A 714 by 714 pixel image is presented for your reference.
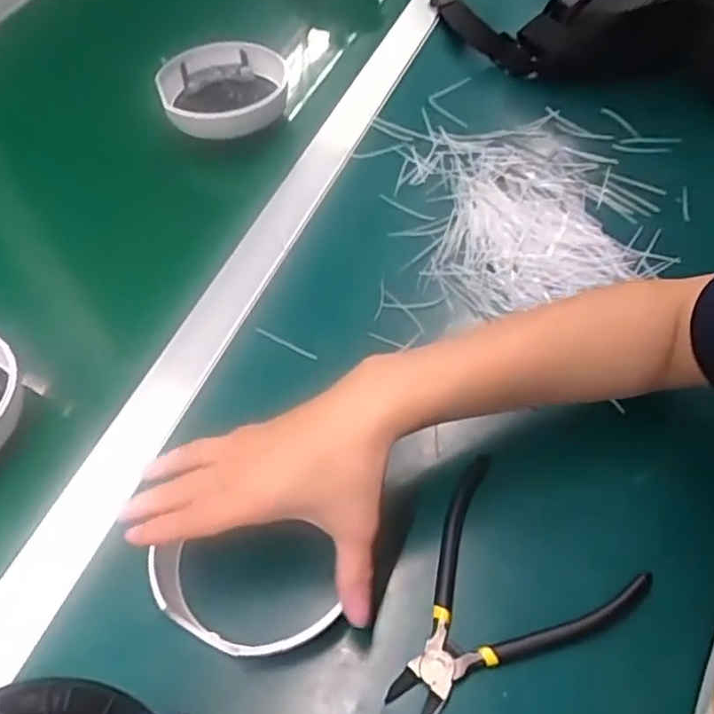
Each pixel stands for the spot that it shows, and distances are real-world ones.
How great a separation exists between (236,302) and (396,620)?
272 millimetres

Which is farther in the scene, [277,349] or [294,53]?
[294,53]

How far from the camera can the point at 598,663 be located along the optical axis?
1.155 feet

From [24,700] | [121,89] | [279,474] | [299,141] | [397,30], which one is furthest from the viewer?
[299,141]

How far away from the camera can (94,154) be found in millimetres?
895

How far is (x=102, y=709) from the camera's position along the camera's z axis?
10.49 inches

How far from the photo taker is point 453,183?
576 mm

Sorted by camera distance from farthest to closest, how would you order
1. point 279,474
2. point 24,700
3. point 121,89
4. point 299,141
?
point 299,141 > point 121,89 > point 279,474 > point 24,700

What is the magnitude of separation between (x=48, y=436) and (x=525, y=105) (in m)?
0.503

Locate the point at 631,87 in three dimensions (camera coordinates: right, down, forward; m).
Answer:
(0.261, -0.256, 0.638)

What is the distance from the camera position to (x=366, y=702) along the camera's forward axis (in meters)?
0.348

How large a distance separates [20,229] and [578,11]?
727mm

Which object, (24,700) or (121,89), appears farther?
(121,89)

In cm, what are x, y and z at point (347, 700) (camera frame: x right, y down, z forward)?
(-0.5, 17.8, 35.0)

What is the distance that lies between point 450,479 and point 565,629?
12.6cm

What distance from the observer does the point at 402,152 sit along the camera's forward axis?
61.1 centimetres

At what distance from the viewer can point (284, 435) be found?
1.129 ft

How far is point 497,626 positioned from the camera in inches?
14.30

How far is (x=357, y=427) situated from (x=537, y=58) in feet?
1.582

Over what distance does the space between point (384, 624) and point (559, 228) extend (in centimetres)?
33.2

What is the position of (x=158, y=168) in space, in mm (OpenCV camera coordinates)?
(-267, -253, 947)

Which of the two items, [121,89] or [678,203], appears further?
[121,89]

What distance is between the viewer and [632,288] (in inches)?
15.12
